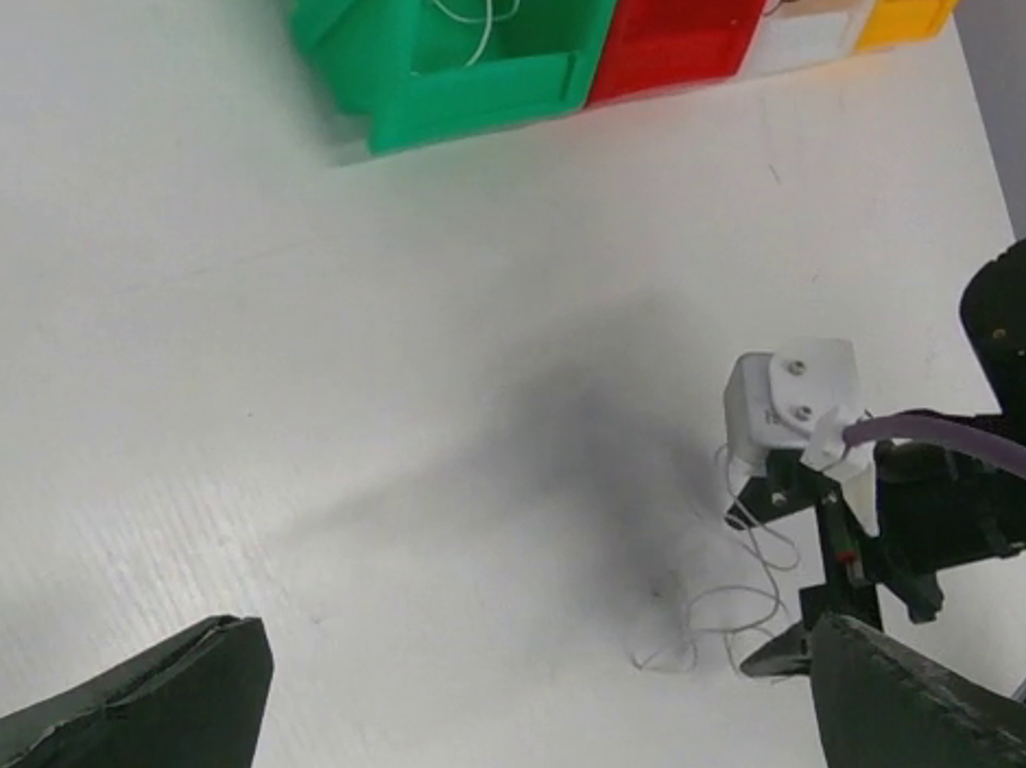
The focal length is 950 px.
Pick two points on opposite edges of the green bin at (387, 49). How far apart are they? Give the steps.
Actual span ~ 12.3 cm
Opposite edges: (319, 70), (594, 70)
Apparent span = 594 - 319 = 275 px
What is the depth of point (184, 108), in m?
0.35
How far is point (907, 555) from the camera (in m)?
0.37
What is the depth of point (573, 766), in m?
0.44
